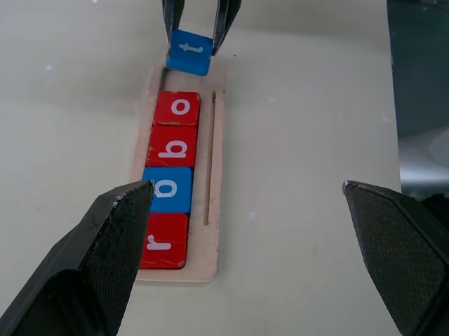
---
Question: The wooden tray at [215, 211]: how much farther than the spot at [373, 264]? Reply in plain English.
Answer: Roughly 91 mm farther from the camera.

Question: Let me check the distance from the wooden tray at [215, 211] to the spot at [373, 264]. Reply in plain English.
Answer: They're about 104 mm apart.

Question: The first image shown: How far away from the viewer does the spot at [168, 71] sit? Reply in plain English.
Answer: It's roughly 227 mm from the lens.

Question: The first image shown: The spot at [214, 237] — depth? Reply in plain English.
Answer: Around 168 mm.

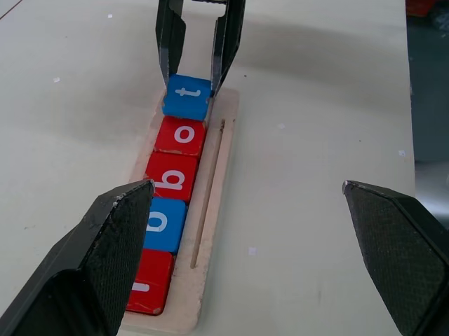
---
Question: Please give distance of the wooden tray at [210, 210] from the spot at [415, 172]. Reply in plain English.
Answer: Approximately 158 mm.

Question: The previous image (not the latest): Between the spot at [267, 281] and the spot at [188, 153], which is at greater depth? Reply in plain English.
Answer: It would be the spot at [188, 153].

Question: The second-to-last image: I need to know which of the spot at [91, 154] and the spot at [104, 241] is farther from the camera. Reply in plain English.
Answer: It would be the spot at [91, 154].

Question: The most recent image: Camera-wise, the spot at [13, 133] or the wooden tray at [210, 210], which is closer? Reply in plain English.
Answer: The wooden tray at [210, 210] is closer.

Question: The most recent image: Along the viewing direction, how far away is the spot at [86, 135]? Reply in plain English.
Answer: 198 mm or so.

